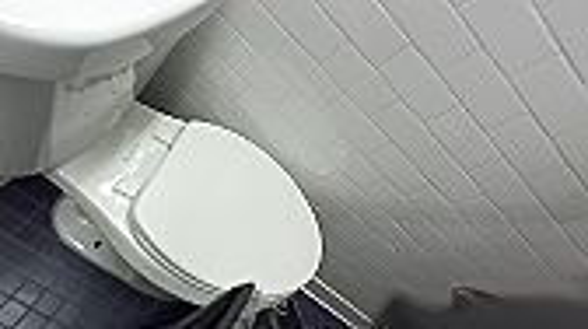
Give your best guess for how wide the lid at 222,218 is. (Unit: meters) 0.402
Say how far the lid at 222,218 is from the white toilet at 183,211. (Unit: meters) 0.082
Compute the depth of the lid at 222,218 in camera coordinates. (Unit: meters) 0.648
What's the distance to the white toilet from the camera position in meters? 0.601
